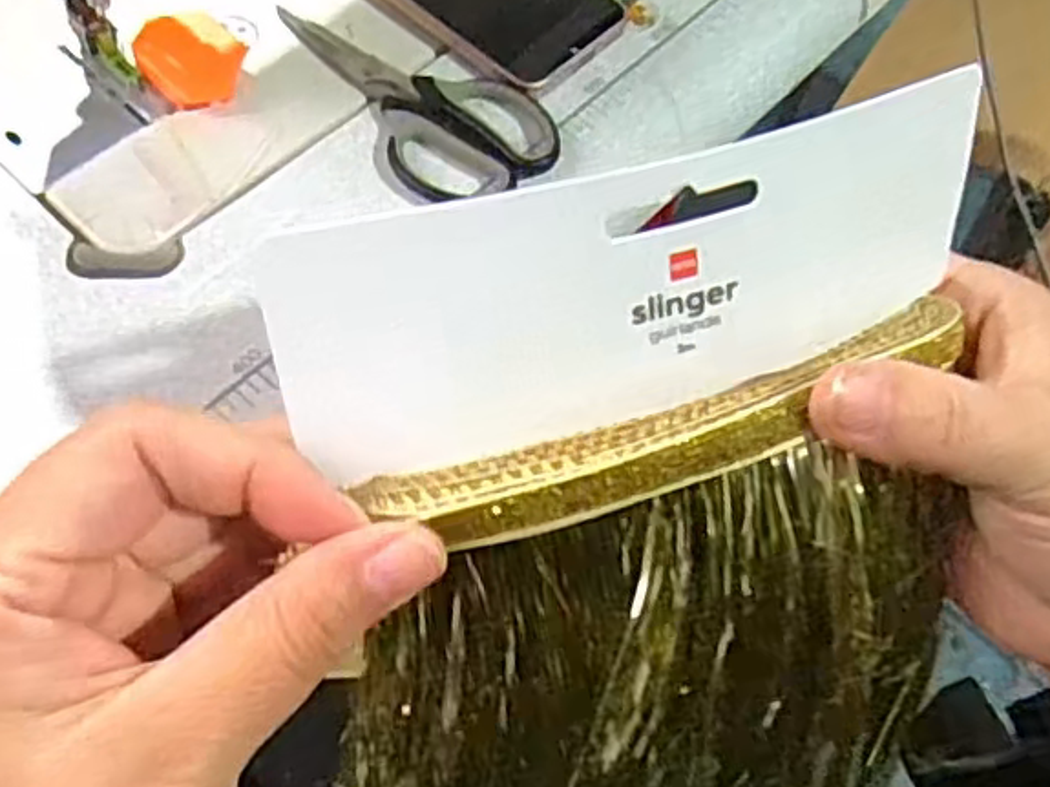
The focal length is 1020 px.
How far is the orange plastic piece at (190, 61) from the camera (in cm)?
44.1
